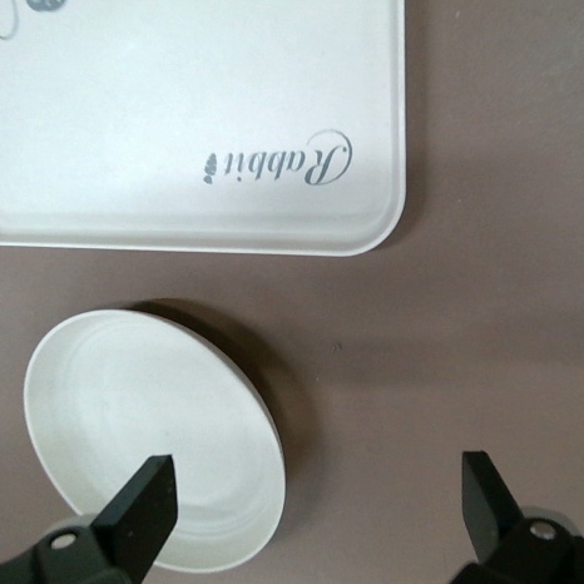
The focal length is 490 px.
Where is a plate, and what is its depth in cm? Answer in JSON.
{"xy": [124, 386], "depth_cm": 33.8}
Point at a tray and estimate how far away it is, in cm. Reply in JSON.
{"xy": [199, 117], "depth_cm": 26.1}
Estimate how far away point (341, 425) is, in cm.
29.8
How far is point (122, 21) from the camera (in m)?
0.26
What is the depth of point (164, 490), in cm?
13.9
